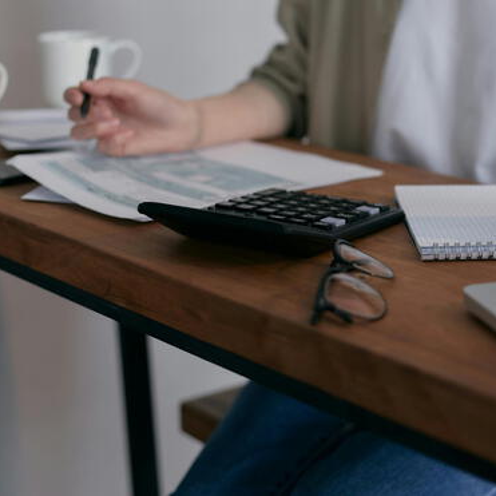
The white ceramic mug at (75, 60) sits 150.7 cm from the camera.
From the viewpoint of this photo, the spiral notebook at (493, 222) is 113.2 cm away.
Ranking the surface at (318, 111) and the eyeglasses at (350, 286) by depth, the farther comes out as the surface at (318, 111).
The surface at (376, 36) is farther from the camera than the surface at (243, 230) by 53.0 cm.
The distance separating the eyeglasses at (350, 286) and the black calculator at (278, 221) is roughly 10.7 cm.
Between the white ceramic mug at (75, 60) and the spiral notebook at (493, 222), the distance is 59.3 cm.
